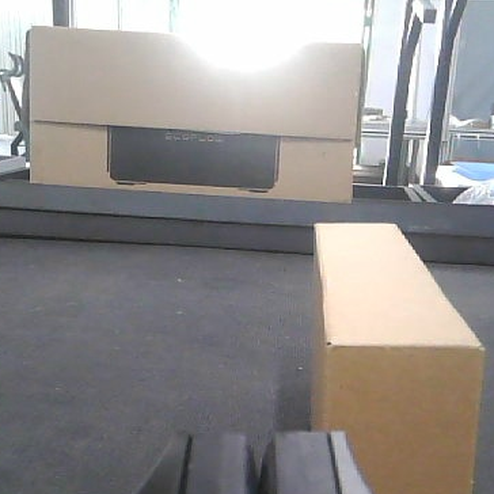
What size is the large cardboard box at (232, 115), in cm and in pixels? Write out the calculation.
Real size ≈ 45.7 cm
Opposite edges: (30, 104), (354, 123)
Apparent size = √((354 − 30)² + (123 − 104)²) = 325 px
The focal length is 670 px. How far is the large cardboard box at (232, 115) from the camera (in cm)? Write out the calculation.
Depth = focal length × real size / apparent size = 670 × 45.7 / 325 = 94.2 cm
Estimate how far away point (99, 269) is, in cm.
84.5
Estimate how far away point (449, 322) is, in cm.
24.6
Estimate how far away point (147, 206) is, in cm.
95.2
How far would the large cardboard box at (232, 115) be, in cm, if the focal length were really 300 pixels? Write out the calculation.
Depth = focal length × real size / apparent size = 300 × 45.7 / 325 = 42.2 cm
